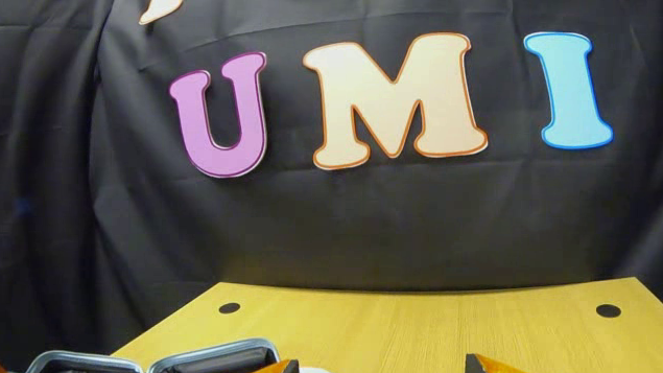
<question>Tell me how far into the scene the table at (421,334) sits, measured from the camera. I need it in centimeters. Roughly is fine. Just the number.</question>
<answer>53</answer>
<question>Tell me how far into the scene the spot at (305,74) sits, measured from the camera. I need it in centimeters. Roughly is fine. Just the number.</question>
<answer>71</answer>
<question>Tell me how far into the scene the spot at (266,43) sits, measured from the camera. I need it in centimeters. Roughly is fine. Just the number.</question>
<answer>73</answer>
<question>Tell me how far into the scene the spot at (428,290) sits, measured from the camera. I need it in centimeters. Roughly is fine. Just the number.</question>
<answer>69</answer>
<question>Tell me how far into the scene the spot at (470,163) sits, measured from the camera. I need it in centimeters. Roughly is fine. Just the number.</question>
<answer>63</answer>
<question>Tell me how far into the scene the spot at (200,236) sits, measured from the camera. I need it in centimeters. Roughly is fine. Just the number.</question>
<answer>83</answer>
